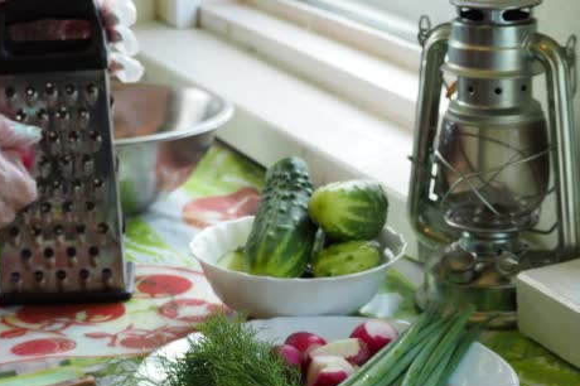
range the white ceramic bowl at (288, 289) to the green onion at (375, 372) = 0.16 meters
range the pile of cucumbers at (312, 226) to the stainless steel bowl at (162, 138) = 0.20 meters
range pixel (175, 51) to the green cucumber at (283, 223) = 0.69 meters
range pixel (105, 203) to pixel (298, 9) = 0.64 meters
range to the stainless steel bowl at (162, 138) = 1.49 meters
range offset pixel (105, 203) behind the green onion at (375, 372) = 0.23 meters
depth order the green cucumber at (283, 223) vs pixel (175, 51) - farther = Pixel (175, 51)
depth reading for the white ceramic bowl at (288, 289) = 1.28 meters
